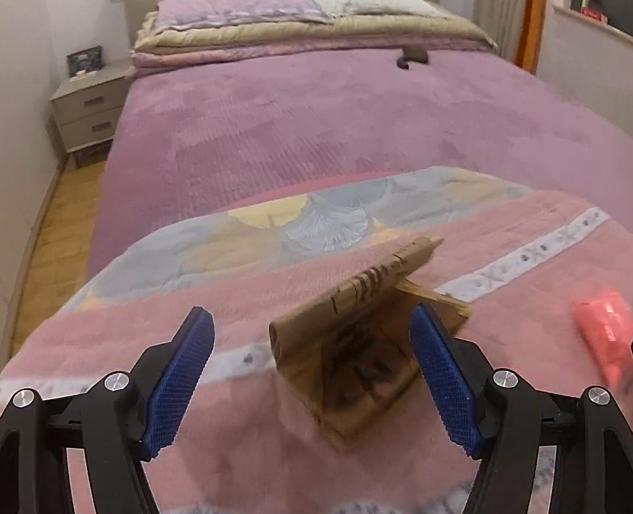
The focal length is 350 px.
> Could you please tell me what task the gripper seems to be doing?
The gripper seems to be reaching to pick up or handle a brown paper or cardboard item on the bed.
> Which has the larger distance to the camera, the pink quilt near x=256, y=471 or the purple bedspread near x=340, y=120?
the purple bedspread
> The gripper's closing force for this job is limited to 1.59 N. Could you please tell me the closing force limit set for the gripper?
The gripper's closing force is limited to 1.59 N.
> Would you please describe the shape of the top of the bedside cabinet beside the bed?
Flat and roughly rectangular
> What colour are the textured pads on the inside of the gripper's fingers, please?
Dark blue
